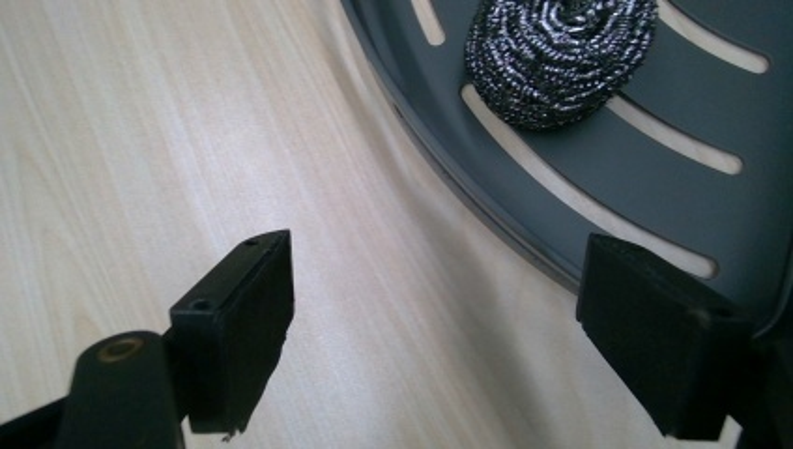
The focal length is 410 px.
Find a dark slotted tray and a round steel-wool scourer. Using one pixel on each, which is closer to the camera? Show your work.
Dark slotted tray: at (719, 212), depth ≈ 15.1 cm
Round steel-wool scourer: at (554, 51), depth ≈ 12.6 cm
Compare the depths: 12.6 < 15.1
Closer to the camera: round steel-wool scourer
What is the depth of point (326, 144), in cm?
17.3
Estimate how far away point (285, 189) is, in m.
0.174
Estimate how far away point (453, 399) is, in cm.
15.8
